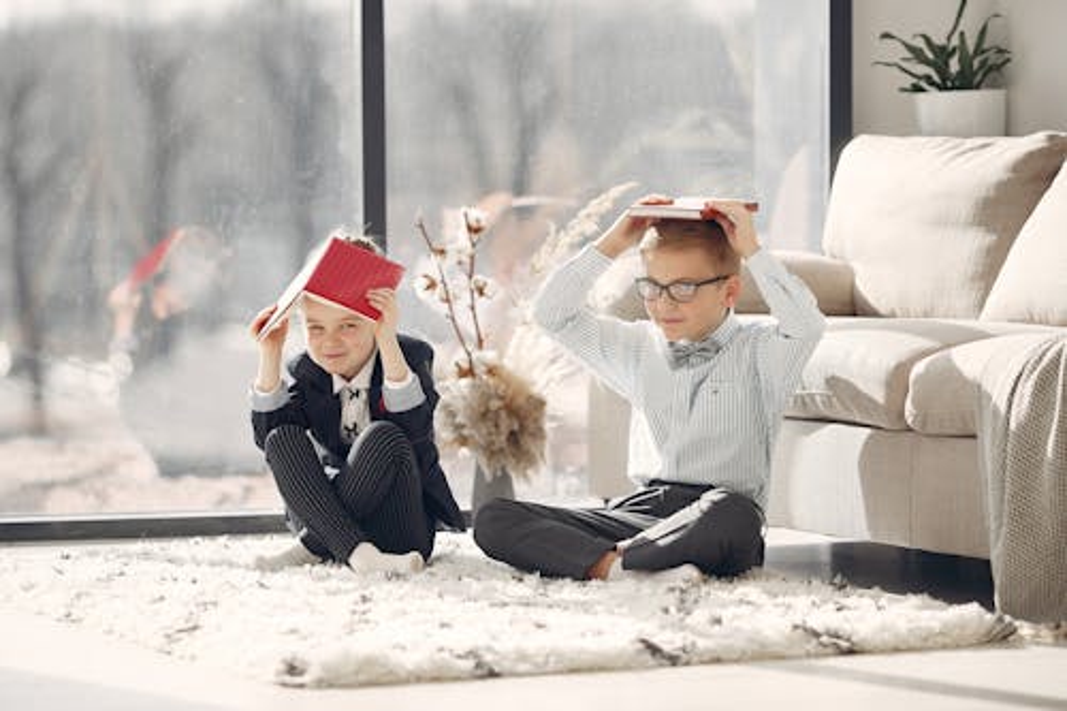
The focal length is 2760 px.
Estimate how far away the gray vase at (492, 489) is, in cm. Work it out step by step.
Endpoints: (476, 463), (476, 511)
Actual size ≈ 9.9 cm
Size in pixels = 511 − 463 = 48 px
Depth = focal length × actual size ÷ size in pixels = 2760 × 9.9 ÷ 48 = 569.2 cm
